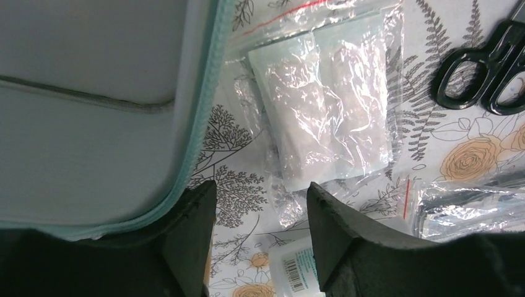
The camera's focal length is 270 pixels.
Along where the gripper points, the separation between its tips and the scissors is 4 centimetres.
To reach the scissors, the hand has to go right.
